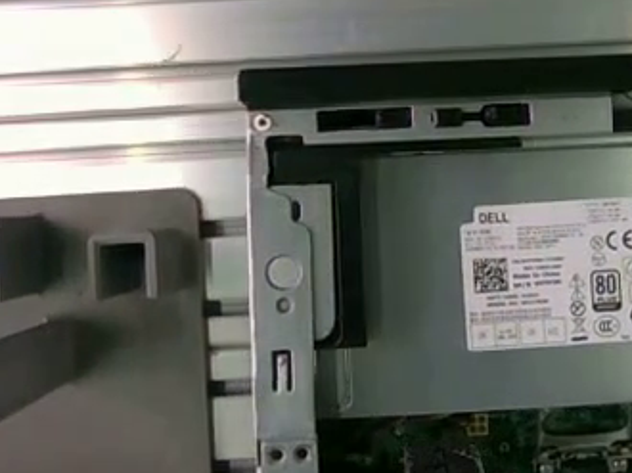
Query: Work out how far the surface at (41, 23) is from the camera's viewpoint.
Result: Approximately 38.8 cm.
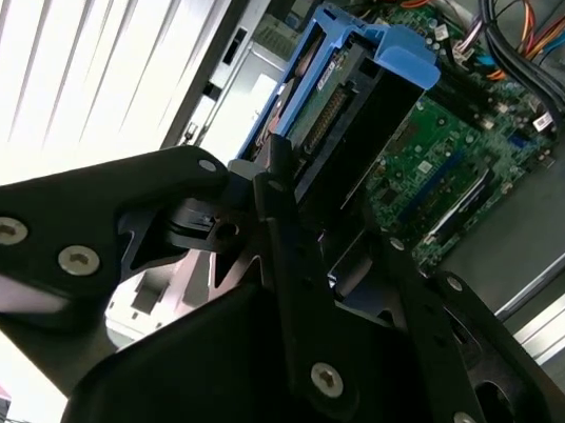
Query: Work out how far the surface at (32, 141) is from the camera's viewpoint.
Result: Approximately 51.1 cm.
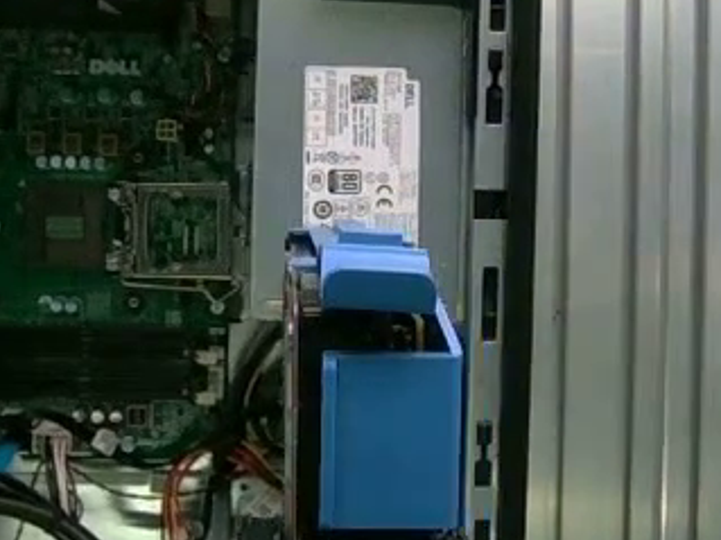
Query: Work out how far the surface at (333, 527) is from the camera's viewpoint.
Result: Approximately 13.2 cm.
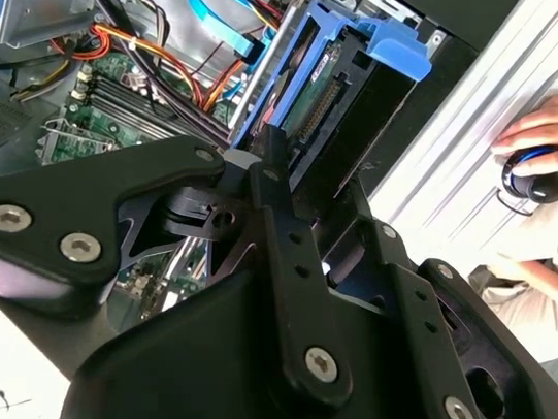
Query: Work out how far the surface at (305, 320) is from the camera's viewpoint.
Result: Approximately 7.1 cm.
